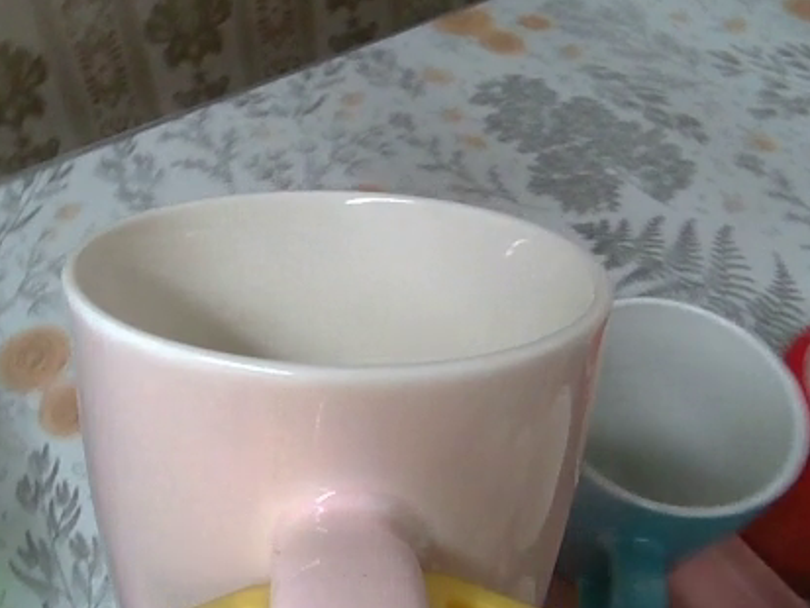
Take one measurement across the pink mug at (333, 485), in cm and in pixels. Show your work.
Physical size ~ 6.7 cm
Endpoints: (85, 438), (562, 530)
Size in the image = sqrt((562 - 85)**2 + (530 - 438)**2) = 486 px
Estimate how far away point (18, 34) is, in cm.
49.7
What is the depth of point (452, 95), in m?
0.521
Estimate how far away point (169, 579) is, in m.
0.098
